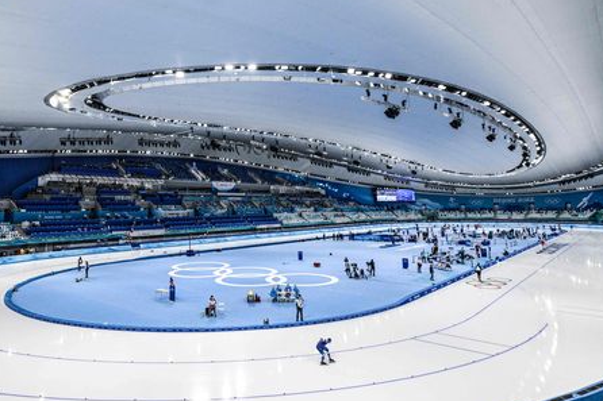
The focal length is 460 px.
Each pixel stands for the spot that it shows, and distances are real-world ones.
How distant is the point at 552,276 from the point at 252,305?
17.3 meters

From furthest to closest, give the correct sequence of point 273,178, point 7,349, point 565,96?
1. point 273,178
2. point 565,96
3. point 7,349

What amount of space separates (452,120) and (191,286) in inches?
729

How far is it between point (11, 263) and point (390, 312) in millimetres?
25727

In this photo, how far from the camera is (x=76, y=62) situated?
1777cm

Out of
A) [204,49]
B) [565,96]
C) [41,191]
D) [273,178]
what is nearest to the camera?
[204,49]

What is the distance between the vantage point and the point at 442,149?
44.6m

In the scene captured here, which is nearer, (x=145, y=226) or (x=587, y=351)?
(x=587, y=351)

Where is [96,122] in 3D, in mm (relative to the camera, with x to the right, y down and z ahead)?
(-15883, -6069, 33708)

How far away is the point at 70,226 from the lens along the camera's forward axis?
3992cm

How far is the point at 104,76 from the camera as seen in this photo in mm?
20551

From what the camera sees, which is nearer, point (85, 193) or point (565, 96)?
point (565, 96)

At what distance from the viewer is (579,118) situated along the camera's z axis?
88.5 feet

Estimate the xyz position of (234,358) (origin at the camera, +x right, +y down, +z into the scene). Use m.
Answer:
(-1.83, 4.10, 12.45)

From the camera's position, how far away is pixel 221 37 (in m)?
16.2

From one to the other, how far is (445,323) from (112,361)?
10700 mm

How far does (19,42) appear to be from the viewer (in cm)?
1476

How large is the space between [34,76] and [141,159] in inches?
1476

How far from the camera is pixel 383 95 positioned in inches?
1032

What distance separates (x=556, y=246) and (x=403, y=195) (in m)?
40.4

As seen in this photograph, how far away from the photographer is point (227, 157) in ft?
202

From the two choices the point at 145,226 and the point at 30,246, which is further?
the point at 145,226

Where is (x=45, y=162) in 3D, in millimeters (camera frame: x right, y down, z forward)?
(-26222, -3863, 44333)
